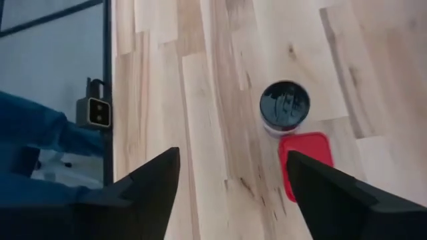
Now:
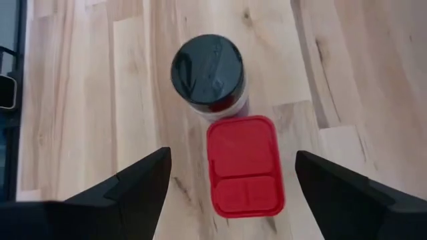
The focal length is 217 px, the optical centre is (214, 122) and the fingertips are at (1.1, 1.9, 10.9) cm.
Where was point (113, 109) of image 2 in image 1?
[187, 126]
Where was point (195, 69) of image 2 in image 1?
[277, 105]
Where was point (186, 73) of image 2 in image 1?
[271, 108]
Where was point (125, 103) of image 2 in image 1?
[196, 121]
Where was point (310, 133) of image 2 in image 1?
[348, 143]
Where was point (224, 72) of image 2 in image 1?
[297, 108]
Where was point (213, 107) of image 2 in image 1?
[285, 128]
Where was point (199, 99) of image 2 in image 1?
[279, 123]
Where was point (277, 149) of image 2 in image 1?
[331, 155]
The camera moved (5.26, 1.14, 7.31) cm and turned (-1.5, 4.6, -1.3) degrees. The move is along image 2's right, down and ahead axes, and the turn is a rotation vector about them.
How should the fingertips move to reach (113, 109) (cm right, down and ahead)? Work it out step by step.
Same point in image 1: (187, 126)
Lens distortion: small
Without the rotation = (187, 126) rotated by (1.5, -4.6, 1.3) degrees = (169, 120)
Disparity in x = 169 - 113 = 56 px
Pixels from centre = 169 - 214 = -45 px
Depth = (focal length * move right - pixels from centre * move ahead) / disparity = (217 * 5.26 - (-45) * 7.31) / 56 = (1141.42 - (-328.95)) / 56 = 1470.37 / 56 = 26.3 cm
Right of the camera = (x - centre x) * depth / focal length = (113 - 214) * 26.3 / 217 = -12.2 cm
Down from the camera = (y - centre y) * depth / focal length = (109 - 122) * 26.3 / 217 = -1.6 cm
From the fingertips = (right, down, depth) - fingertips = (-12.2, -1.6, 26.3) - (1.1, 1.9, 10.9) = (-13.3, -3.5, 15.4) cm
Between the fingers? no
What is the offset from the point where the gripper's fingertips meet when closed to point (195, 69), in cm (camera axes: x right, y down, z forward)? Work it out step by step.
Same point in image 1: (277, 105)
Lens distortion: small
Without the rotation = (277, 105) rotated by (1.5, -4.6, 1.3) degrees = (259, 101)
Disparity in x = 259 - 195 = 64 px
Pixels from centre = 259 - 214 = 45 px
Depth = (focal length * move right - pixels from centre * move ahead) / disparity = (217 * 5.26 - 45 * 7.31) / 64 = (1141.42 - 328.95) / 64 = 812.47 / 64 = 12.7 cm
Right of the camera = (x - centre x) * depth / focal length = (195 - 214) * 12.7 / 217 = -1.1 cm
Down from the camera = (y - centre y) * depth / focal length = (69 - 122) * 12.7 / 217 = -3.1 cm
From the fingertips = (right, down, depth) - fingertips = (-1.1, -3.1, 12.7) - (1.1, 1.9, 10.9) = (-2.2, -5.0, 1.8) cm
Between the fingers? no
